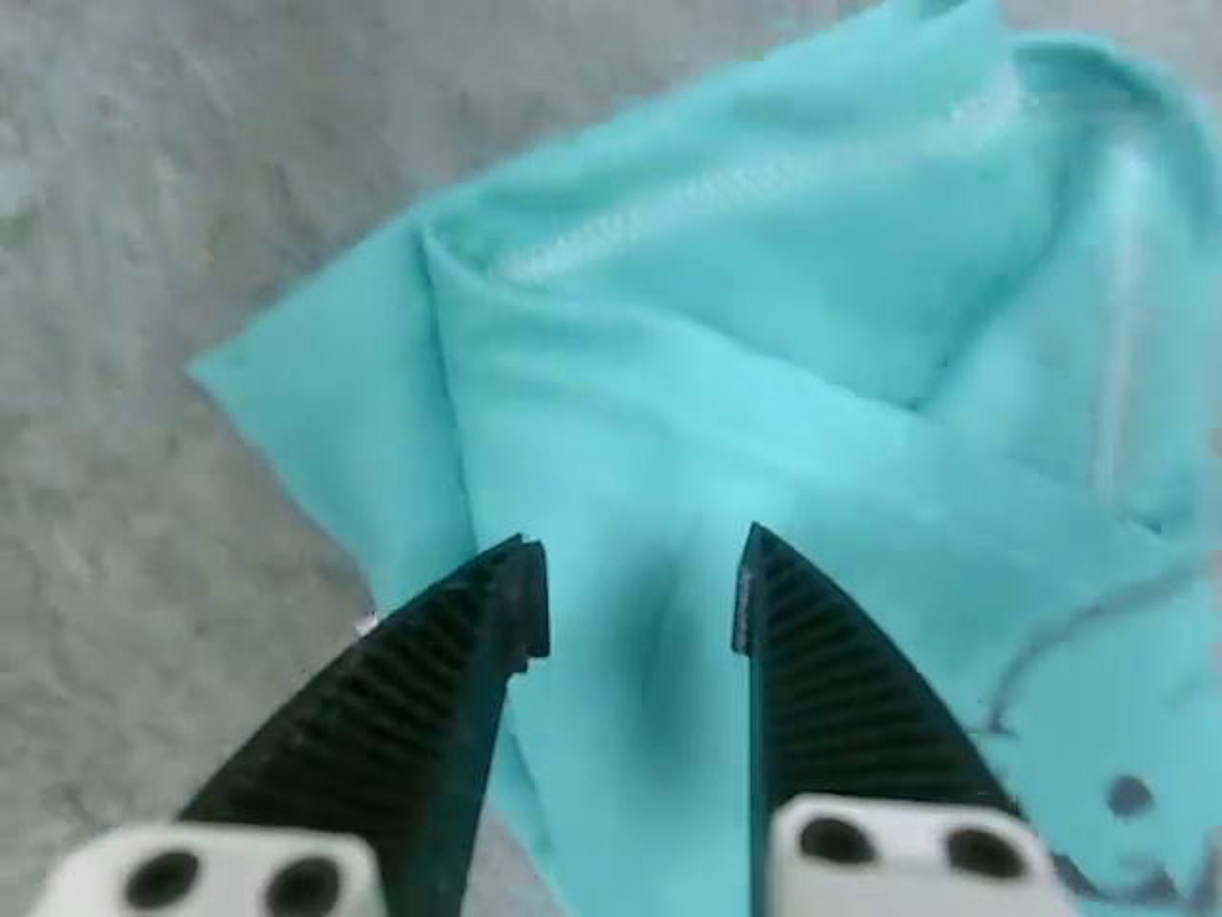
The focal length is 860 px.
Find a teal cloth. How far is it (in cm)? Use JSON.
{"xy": [802, 365], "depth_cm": 13.8}
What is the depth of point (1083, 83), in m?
0.126
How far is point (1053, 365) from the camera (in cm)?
13.7
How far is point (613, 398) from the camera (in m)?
0.138
